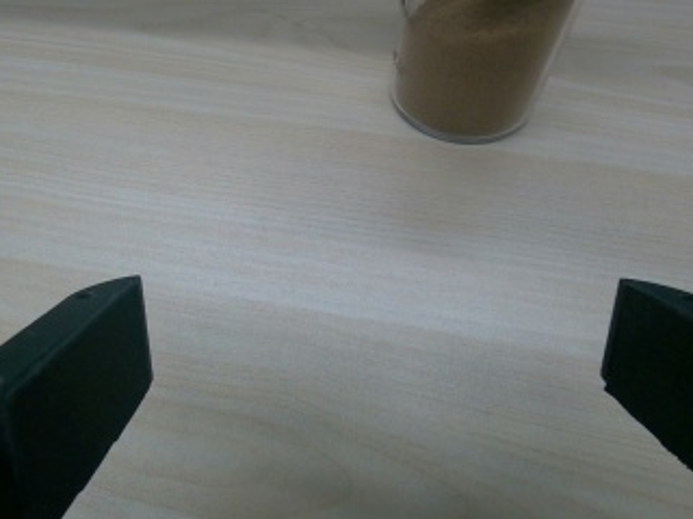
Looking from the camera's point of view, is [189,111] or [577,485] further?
[189,111]

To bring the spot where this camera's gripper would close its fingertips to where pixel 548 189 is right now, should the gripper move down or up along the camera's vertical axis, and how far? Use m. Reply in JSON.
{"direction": "up", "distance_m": 0.034}

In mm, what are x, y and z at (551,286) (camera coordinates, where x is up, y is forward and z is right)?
(-9, 161, 69)

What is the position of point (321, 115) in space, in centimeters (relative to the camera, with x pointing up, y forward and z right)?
(6.3, 20.7, -1.1)

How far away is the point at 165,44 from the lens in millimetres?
234

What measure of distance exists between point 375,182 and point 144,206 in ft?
0.293

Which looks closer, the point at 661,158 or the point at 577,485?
the point at 577,485

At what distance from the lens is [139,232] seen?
0.555 feet

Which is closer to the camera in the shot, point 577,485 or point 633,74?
point 577,485

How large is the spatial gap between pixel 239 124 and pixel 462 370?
0.446 ft

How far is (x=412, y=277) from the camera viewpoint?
0.162 metres

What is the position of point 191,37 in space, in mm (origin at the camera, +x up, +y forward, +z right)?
(114, 237, -79)

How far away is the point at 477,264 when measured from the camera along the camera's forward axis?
0.544ft

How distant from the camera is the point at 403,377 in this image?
14.3cm

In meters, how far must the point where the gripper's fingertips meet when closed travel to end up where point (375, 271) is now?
0.051

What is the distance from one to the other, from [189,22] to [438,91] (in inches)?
5.75

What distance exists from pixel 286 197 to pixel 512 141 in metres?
0.098

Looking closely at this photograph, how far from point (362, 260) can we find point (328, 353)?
0.037 metres

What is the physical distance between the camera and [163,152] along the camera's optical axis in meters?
0.191

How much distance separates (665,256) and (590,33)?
0.140m

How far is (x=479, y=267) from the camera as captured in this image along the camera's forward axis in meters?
0.165

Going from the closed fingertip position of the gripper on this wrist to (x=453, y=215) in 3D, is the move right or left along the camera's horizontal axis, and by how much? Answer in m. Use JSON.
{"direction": "right", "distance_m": 0.035}

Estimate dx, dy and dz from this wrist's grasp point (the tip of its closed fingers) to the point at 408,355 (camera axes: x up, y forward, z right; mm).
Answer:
(-23, 34, 14)

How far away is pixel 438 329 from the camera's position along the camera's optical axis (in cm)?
15.2

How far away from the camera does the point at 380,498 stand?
0.408 ft
